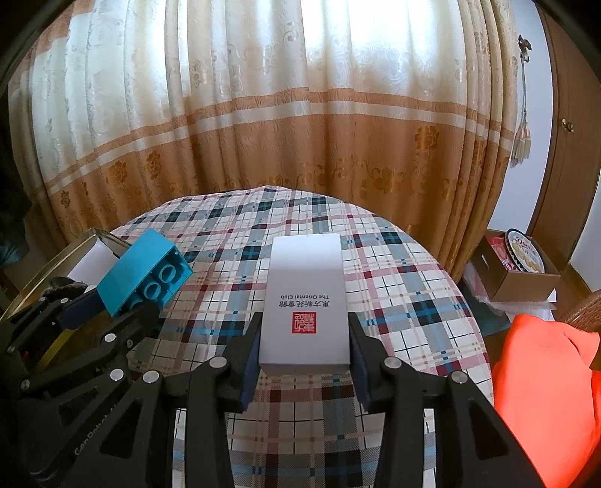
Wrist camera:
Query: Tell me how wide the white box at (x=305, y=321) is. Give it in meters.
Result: Approx. 0.039 meters
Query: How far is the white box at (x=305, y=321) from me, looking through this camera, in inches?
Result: Approx. 4.0 inches
